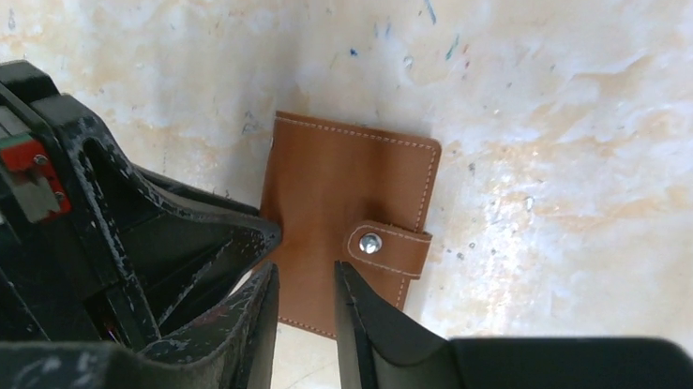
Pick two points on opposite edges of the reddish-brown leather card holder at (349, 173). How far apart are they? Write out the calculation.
True size ≈ 10.7 cm
Edge pixels: (325, 335), (362, 127)
Size in the image = √((362 − 325)² + (335 − 127)²) = 211 px
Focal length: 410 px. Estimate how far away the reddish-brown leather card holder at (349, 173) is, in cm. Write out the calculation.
Distance from the camera = focal length × true size / size in the image = 410 × 10.7 / 211 = 20.8 cm
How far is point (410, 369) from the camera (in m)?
0.043
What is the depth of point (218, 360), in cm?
6.2
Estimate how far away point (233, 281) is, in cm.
18.4
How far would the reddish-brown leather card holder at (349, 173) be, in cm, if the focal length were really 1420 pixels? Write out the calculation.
Distance from the camera = focal length × true size / size in the image = 1420 × 10.7 / 211 = 72.0 cm
